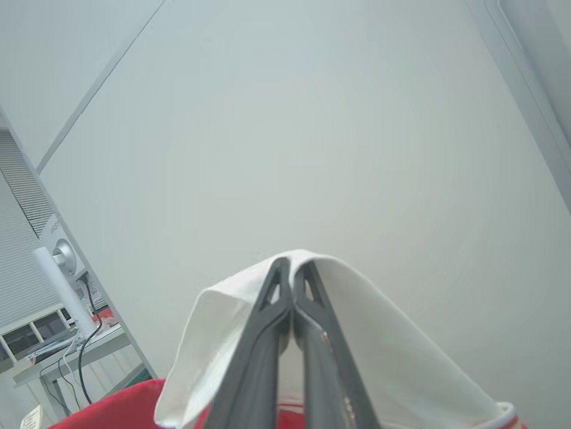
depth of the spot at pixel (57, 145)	614 millimeters.
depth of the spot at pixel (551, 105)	327 millimeters.
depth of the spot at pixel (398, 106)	384 millimeters.
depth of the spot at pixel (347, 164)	426 millimeters.
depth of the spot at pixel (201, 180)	514 millimeters.
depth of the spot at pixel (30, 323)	1336 millimeters.
